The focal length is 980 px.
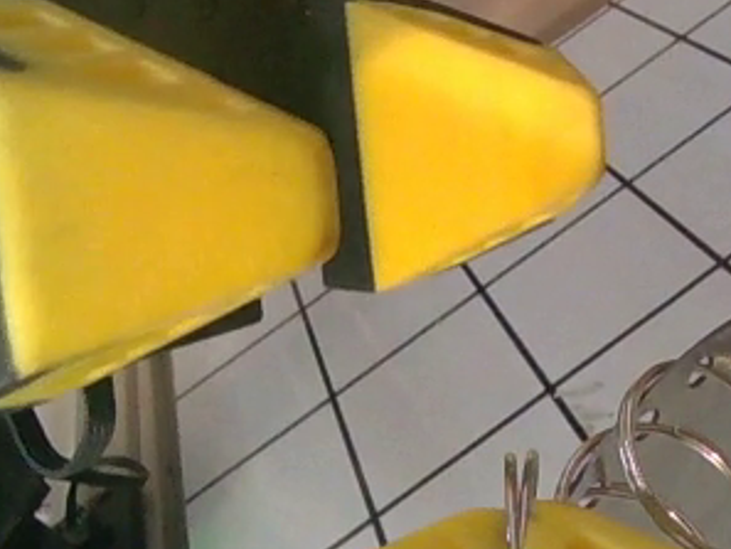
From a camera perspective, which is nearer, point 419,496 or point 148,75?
point 148,75

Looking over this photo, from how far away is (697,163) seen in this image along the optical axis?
0.503 m

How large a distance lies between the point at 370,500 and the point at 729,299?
7.53 inches

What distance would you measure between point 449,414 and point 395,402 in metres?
0.040

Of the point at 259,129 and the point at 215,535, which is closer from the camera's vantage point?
the point at 259,129

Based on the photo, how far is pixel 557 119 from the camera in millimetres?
146

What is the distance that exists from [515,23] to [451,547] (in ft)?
2.315

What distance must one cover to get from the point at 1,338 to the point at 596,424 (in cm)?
34.1

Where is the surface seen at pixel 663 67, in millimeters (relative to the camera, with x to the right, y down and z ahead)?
(188, -131, 591)

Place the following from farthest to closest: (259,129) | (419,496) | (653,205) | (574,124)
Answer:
(653,205) → (419,496) → (574,124) → (259,129)

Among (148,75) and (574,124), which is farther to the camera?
(574,124)

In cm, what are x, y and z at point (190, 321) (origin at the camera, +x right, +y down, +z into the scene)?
(-1.9, 0.5, 11.3)

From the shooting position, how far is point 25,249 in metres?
0.107

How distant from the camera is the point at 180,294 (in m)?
0.110

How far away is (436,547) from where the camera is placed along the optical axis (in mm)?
83

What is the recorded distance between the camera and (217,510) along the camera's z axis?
53.5 cm

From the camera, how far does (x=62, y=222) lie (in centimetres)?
10.7

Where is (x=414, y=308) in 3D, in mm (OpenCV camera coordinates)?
(29, 19, 560)

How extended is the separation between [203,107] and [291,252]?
1.8 centimetres

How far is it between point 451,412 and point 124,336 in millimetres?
380

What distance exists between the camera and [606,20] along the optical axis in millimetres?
679

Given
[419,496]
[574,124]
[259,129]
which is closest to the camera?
[259,129]

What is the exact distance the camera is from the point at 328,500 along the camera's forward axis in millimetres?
487
